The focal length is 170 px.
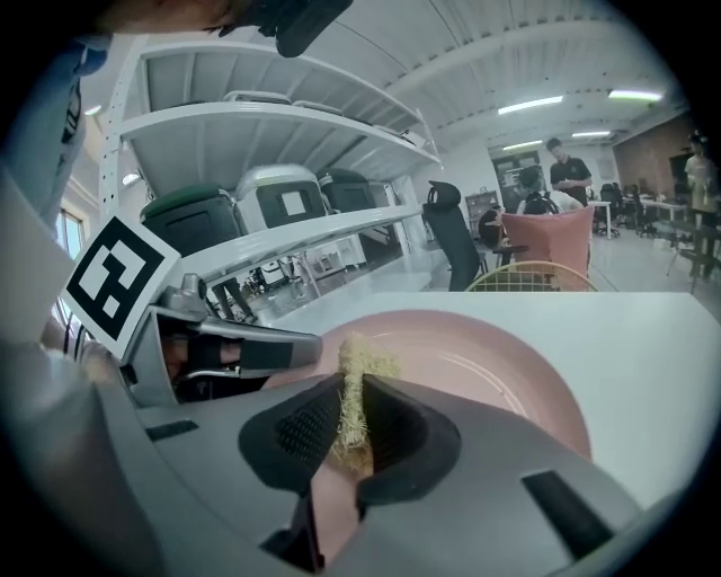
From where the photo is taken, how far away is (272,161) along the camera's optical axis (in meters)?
0.660

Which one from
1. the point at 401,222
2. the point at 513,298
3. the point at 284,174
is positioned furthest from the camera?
the point at 401,222

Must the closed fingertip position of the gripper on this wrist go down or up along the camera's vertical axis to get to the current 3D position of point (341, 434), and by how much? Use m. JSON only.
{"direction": "down", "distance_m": 0.045}

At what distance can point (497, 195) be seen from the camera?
3215mm

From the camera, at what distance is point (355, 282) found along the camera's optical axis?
1.342 metres

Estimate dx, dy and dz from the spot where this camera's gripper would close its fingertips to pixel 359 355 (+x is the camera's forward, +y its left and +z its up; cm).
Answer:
(0.9, -1.0, 0.9)

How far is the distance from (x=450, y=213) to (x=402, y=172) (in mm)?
805

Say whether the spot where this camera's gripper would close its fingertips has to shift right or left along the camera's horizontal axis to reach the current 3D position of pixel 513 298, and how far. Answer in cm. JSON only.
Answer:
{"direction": "right", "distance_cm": 31.0}

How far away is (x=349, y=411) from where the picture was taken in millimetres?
101

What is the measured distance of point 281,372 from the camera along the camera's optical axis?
0.371ft

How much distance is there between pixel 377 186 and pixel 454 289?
53.45 inches

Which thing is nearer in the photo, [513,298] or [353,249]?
[513,298]

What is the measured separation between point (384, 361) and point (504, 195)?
540.3 centimetres

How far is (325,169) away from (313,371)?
30.80 inches

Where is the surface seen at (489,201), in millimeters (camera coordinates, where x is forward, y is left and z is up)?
(3367, -3398, 2297)

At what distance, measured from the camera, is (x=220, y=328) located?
86 mm

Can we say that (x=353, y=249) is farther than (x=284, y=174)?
Yes

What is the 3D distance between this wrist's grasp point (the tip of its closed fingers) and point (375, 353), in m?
0.028

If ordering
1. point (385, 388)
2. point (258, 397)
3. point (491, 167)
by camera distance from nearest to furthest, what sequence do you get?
point (258, 397) < point (385, 388) < point (491, 167)

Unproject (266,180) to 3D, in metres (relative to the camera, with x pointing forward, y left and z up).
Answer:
(0.449, 0.279, 0.351)

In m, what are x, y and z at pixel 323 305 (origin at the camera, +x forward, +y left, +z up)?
(0.973, 0.179, -0.081)

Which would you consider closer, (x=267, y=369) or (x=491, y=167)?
(x=267, y=369)

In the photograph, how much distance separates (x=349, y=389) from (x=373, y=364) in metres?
0.024

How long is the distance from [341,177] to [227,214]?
485 millimetres

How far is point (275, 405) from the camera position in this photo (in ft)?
0.210

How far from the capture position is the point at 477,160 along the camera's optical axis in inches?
122.94

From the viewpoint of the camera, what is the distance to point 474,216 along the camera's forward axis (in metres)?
3.728
